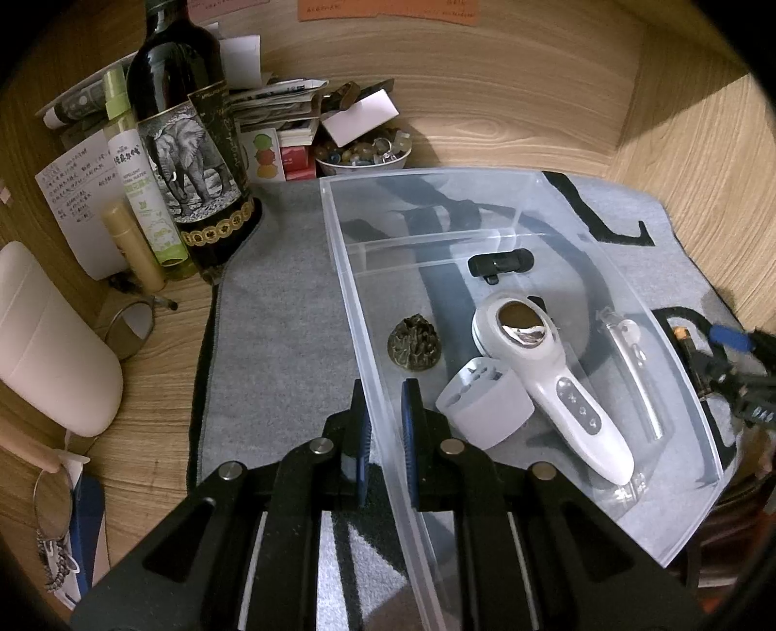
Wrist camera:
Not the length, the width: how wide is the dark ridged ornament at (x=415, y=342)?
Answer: Probably around 3.2 cm.
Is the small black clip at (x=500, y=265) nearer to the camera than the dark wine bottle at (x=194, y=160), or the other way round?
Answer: It's the dark wine bottle.
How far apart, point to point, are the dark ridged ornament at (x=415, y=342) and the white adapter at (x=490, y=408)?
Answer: Roughly 5.8 cm.
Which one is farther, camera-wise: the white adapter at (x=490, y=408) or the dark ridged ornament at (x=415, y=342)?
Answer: The dark ridged ornament, I'd say.
